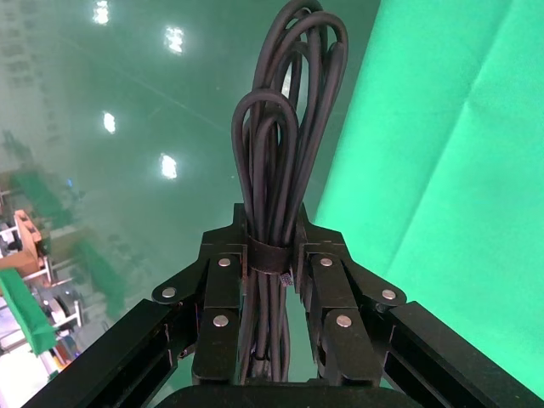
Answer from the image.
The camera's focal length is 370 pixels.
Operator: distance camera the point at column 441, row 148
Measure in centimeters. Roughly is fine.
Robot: I'd say 39 centimeters.
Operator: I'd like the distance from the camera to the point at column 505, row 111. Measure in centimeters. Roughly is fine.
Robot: 34 centimeters, roughly.
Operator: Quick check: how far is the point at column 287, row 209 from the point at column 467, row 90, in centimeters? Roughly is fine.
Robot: Somewhere around 30 centimeters.
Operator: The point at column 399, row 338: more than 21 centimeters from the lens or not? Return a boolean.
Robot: False
